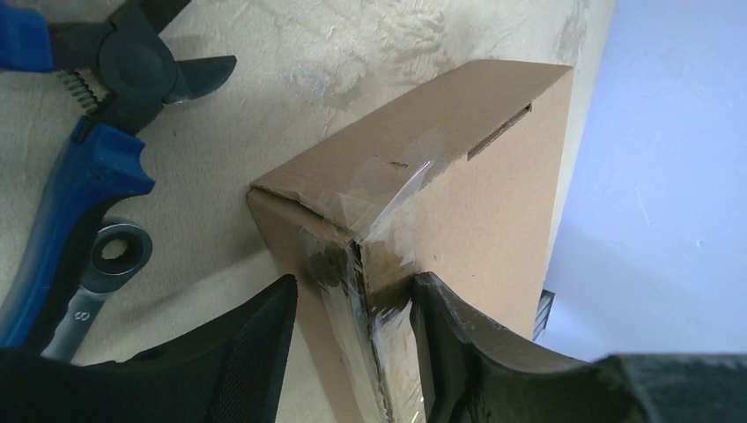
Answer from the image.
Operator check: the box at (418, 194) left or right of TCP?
right
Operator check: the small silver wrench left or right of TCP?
left
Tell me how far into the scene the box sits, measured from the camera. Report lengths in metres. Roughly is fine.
0.13
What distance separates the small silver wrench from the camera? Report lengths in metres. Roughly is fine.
0.12
